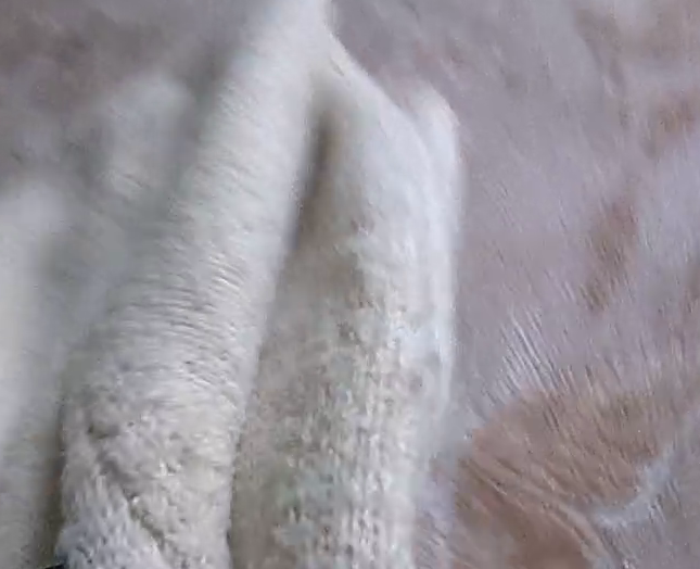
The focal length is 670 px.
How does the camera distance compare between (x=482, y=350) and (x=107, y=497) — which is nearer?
(x=107, y=497)

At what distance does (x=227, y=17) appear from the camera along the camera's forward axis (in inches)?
12.42

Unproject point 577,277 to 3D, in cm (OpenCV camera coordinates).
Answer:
(6.4, -0.3, 18.2)

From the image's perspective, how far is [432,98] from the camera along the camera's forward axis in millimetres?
235

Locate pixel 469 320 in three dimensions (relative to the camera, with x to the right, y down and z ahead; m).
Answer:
(0.034, 0.010, 0.192)

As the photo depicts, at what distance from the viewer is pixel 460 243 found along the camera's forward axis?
0.204m

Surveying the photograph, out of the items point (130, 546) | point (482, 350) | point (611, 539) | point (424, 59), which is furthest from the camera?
point (424, 59)

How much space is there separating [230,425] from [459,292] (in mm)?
113

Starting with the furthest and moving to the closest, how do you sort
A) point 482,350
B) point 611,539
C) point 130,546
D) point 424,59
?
point 424,59, point 482,350, point 611,539, point 130,546

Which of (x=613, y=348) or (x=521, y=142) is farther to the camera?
(x=521, y=142)

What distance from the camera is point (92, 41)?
0.379 m

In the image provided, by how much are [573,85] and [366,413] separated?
0.162 metres

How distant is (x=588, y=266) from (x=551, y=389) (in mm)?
36

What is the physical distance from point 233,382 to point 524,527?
9.6 centimetres

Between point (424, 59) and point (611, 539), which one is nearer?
point (611, 539)

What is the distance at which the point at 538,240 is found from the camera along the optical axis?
0.193 metres

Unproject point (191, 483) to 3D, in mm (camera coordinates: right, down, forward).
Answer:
(-21, 27, 88)

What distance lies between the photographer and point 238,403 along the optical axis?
0.100 metres

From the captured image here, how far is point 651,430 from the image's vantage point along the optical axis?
0.507 ft

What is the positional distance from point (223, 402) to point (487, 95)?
0.547 feet

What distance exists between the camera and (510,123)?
216 mm

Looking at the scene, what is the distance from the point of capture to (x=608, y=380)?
166mm
